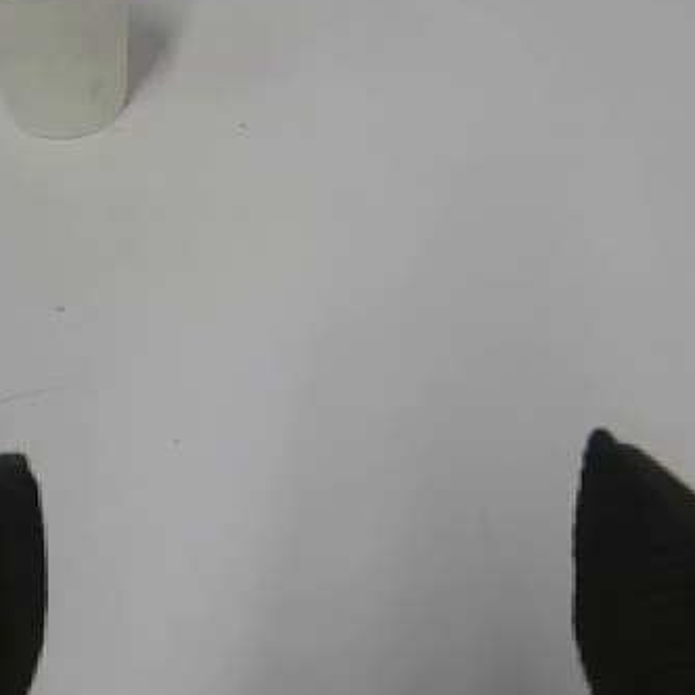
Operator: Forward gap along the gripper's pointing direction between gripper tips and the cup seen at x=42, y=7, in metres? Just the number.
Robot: 0.291
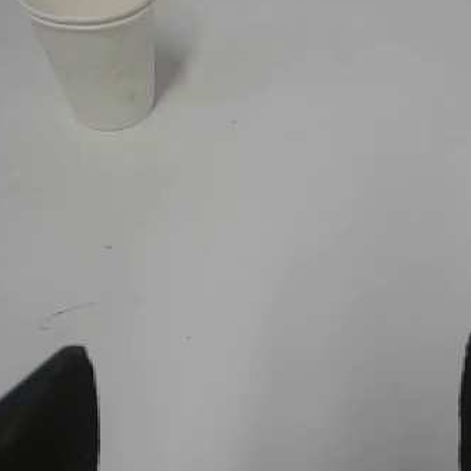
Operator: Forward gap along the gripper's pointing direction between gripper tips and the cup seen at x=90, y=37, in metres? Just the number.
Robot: 0.289
